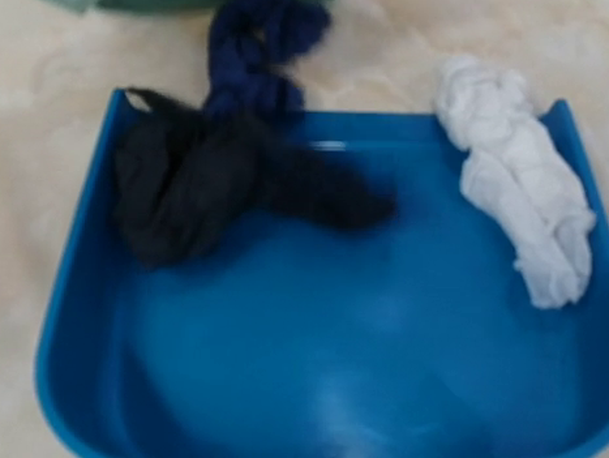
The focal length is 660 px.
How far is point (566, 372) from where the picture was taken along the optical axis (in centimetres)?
13.9

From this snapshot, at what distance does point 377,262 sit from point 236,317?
0.036 m

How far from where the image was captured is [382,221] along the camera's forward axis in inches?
6.14

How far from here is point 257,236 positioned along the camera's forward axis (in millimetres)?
162

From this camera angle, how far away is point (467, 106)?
16.2 centimetres

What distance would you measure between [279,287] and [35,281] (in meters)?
0.063

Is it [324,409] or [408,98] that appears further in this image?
[408,98]

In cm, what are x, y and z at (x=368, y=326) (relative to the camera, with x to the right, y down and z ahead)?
(1.4, 2.2, 14.9)

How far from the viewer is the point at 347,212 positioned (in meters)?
0.153

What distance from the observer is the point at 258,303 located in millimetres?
153

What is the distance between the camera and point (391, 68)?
19.4cm

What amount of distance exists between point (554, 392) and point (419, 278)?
4.1 cm

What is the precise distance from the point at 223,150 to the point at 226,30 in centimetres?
5.4

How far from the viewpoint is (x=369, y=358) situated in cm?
14.4

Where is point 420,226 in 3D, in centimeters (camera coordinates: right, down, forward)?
(2.9, -0.1, 16.4)

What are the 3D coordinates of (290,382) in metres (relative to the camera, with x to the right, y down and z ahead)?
(-0.003, 0.033, 0.142)

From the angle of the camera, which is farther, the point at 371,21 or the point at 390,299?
the point at 371,21

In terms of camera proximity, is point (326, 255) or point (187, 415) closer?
point (187, 415)

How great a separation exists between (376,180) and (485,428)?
0.070m

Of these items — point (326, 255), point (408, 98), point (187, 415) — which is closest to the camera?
point (187, 415)

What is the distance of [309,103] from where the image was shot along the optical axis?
7.39 inches

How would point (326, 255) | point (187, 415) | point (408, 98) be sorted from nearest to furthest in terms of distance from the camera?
point (187, 415), point (326, 255), point (408, 98)

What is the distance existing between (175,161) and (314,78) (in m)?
0.055
